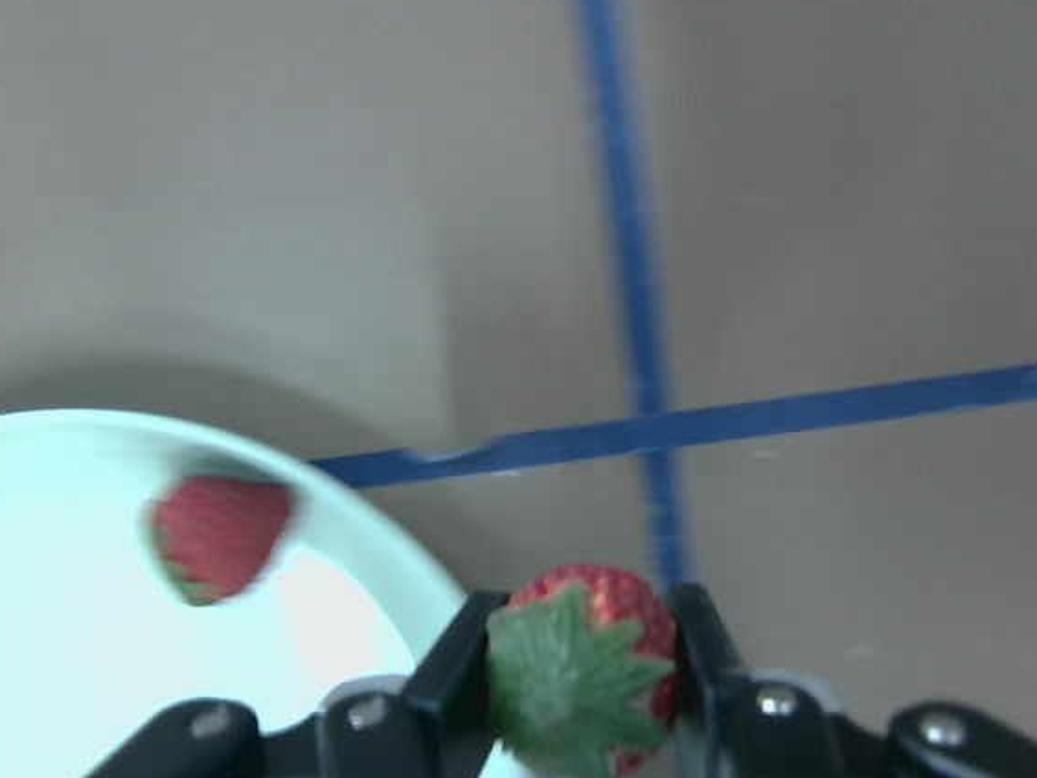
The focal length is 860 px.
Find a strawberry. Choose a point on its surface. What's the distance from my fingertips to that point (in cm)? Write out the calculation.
Where the fingertips would meet: at (582, 638), depth: about 15.9 cm
Strawberry: at (581, 661), depth: about 12.9 cm
Forward = object depth - fingertip depth = 12.9 - 15.9 = -3.0 cm
Right of the fingertips: about -0.2 cm
Down from the fingertips: about -0.4 cm
Distance = sqrt(forward^2 + right^2 + down^2) = sqrt((-3.0)^2 + (-0.2)^2 + (-0.4)^2) = 3.0 cm
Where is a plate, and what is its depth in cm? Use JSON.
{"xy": [57, 639], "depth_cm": 23.2}
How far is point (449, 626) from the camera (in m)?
0.139
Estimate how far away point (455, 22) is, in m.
0.194
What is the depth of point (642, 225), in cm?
20.8
